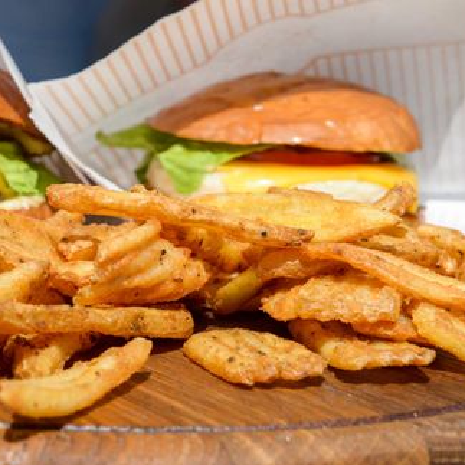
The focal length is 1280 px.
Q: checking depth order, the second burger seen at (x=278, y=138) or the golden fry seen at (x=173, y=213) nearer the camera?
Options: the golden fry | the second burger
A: the golden fry
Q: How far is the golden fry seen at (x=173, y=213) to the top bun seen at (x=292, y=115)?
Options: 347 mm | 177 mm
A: 177 mm
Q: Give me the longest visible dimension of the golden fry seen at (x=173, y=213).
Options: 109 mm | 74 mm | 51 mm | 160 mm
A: 74 mm
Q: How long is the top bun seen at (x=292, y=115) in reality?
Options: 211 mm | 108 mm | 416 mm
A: 108 mm
